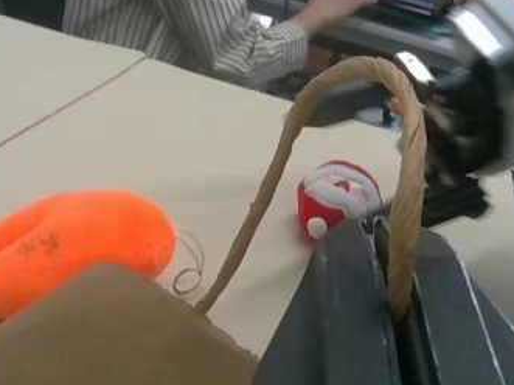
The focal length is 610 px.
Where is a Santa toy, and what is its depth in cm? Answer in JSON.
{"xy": [337, 190], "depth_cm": 42.8}
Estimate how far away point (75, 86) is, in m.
0.588
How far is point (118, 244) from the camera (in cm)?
31.5
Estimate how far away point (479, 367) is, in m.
0.063
